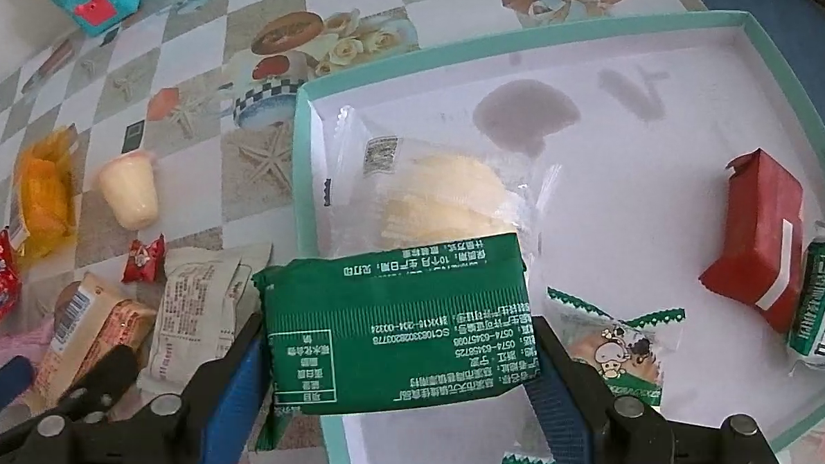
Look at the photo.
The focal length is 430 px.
Prompt: Wiping the photo from its left edge toward its right edge, which gets reached sooner, the green snack packet @ (413, 326) or the green-white packet @ (629, 352)?
1. the green-white packet 2. the green snack packet
Response: 2

Prompt: If the image were rotated a full 360 degrees, which side would the green-white packet @ (629, 352) be on, right or left?
1. left 2. right
Response: 2

